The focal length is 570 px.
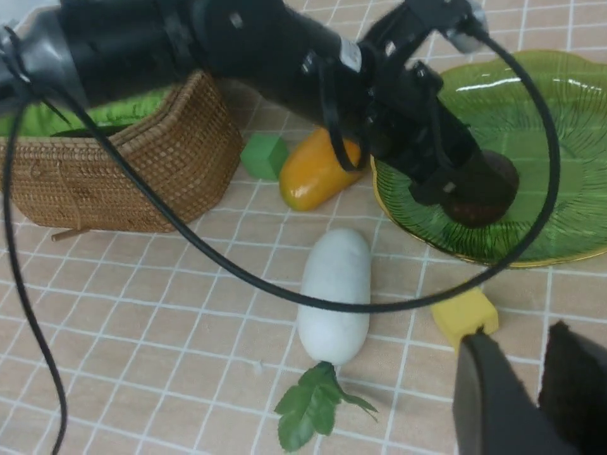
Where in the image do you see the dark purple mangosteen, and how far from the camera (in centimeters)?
(478, 214), 45.7 centimeters

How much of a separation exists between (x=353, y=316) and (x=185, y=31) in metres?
0.234

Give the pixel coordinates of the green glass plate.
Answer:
[592, 126]

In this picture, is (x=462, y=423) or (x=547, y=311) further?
(x=547, y=311)

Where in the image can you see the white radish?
(335, 294)

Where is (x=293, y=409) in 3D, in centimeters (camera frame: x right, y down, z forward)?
(-0.7, 13.3, 41.5)

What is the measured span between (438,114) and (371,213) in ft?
0.574

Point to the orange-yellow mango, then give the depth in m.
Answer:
(314,171), 0.530 m

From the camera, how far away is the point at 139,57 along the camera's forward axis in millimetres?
296

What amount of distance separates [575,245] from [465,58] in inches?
10.98

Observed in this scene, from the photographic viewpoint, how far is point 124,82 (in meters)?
0.299

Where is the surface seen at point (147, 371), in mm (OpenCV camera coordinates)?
(-137, 126, 500)

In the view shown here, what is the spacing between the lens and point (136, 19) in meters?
0.293

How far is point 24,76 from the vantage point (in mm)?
288

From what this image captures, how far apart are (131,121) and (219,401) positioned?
375 mm

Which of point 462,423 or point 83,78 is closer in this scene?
point 462,423

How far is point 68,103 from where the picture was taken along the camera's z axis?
0.967ft

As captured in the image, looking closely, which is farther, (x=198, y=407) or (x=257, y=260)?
(x=257, y=260)

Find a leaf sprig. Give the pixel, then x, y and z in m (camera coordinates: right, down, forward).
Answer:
(314,405), at (0.008, 0.130, 0.417)

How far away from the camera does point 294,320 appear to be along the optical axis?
19.29 inches

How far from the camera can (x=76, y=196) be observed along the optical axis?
1.895 feet

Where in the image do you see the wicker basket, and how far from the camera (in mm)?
[162, 163], 535 mm

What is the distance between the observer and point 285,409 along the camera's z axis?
1.361 feet
